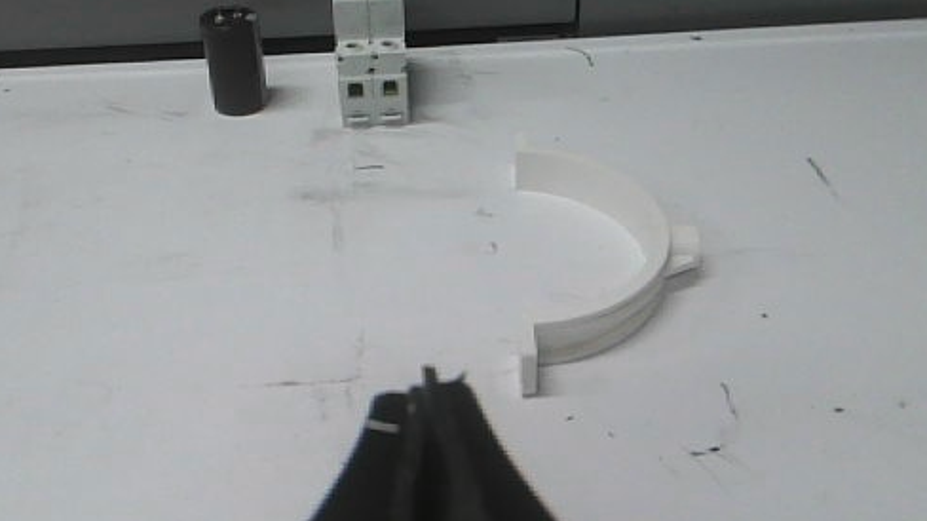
The off-center distance of the dark cylinder from the gripper centerline is 98 millimeters left.
Along the gripper's pointing direction, the dark cylinder lies ahead of the fingertips by 378 millimeters.
